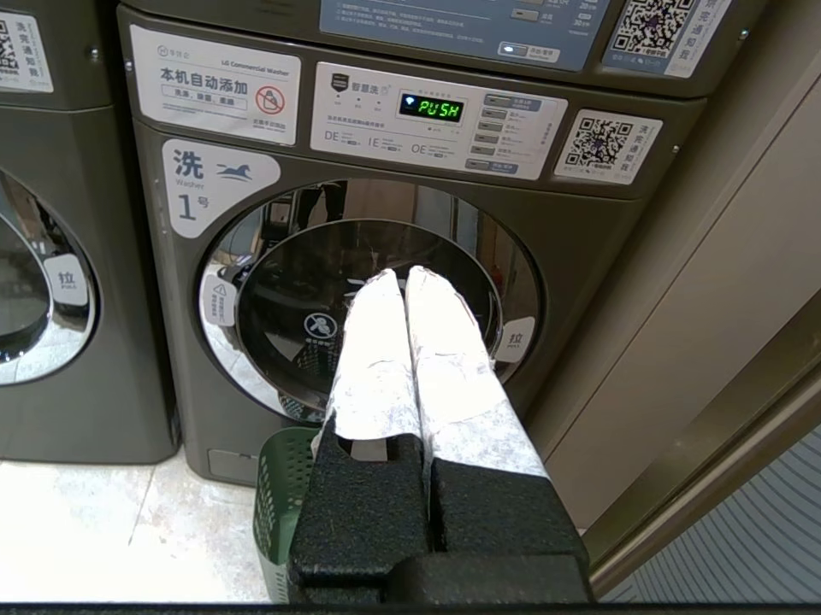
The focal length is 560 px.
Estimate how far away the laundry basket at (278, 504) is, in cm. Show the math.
Physical size ≈ 27.7 cm
Endpoints: (265, 581), (291, 428)
Size in the image = sqrt((291 - 265)^2 + (581 - 428)^2) = 155 px
Distance from the camera = focal length * physical size / size in the image = 560 * 27.7 / 155 = 100.1 cm
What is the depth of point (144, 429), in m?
1.160
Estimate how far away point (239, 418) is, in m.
1.070
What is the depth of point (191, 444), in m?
1.163
